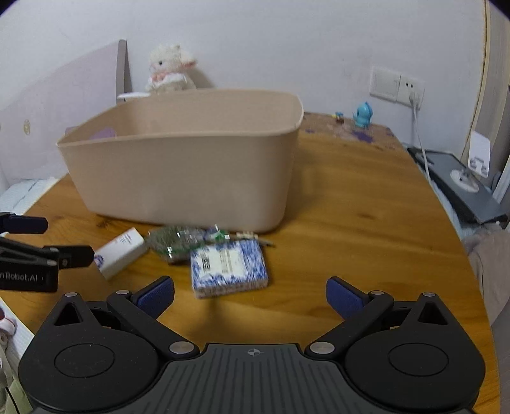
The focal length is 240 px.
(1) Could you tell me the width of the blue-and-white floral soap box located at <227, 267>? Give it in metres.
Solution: About 0.063 metres
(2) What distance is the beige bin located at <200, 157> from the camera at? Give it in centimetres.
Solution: About 18.3 centimetres
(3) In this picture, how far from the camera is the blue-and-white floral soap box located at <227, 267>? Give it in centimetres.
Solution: About 19.8 centimetres
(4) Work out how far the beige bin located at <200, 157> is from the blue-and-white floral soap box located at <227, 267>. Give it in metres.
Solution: About 0.094 metres
